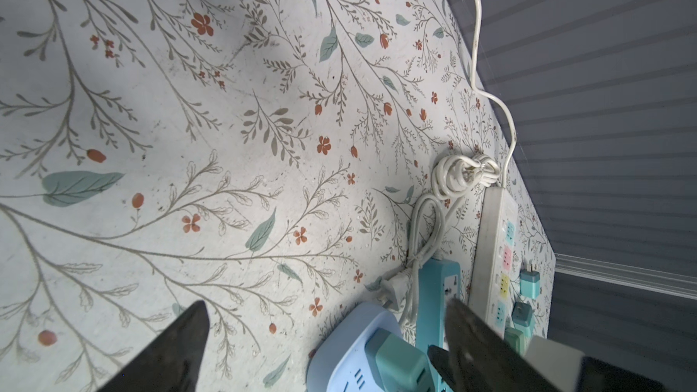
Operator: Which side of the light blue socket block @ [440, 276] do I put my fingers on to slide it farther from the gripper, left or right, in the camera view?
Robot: left
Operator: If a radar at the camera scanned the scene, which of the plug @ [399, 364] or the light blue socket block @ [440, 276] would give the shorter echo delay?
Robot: the plug
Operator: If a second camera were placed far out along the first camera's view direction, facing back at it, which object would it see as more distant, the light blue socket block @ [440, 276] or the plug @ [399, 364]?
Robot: the plug
